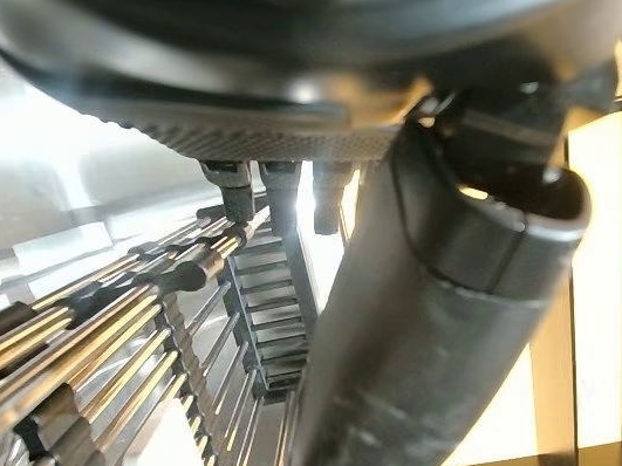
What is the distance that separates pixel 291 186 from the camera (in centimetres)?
14.9

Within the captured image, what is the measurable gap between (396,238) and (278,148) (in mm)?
40

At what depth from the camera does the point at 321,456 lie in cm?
6.8

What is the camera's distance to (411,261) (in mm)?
49

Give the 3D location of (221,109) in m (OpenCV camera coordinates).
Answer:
(-0.014, -0.020, 0.060)

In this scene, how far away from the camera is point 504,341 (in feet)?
0.162

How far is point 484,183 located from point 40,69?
2.83 inches

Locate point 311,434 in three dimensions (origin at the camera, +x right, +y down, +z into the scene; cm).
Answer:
(0.0, 4.1, 6.9)

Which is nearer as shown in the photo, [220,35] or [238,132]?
[220,35]

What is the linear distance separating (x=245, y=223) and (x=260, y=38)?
0.524 ft

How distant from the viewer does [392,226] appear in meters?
0.051

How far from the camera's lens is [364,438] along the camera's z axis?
0.062m

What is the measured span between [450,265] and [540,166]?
29 millimetres

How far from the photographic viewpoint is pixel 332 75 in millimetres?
54

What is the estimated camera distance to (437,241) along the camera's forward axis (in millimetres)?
46

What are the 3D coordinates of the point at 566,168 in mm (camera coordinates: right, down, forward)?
(44, -11, 60)

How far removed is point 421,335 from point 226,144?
5.5 centimetres

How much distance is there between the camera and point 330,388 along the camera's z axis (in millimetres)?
63
